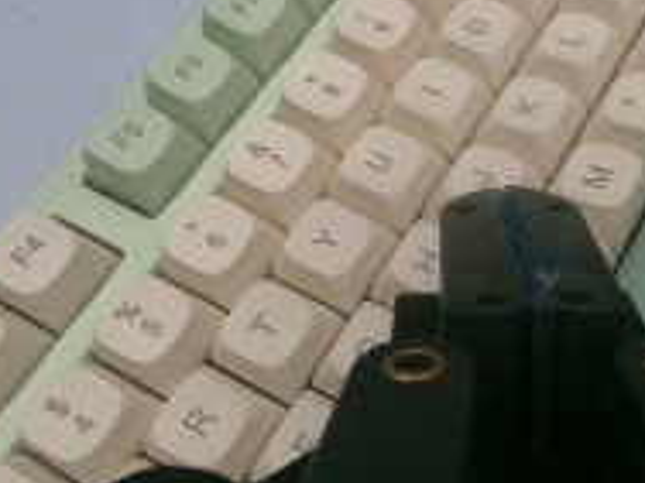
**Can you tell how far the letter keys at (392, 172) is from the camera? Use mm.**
141

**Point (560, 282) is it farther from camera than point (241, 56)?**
No.

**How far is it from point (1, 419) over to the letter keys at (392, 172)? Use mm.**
80

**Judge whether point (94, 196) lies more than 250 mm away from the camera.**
No.

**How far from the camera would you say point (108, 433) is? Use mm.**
126

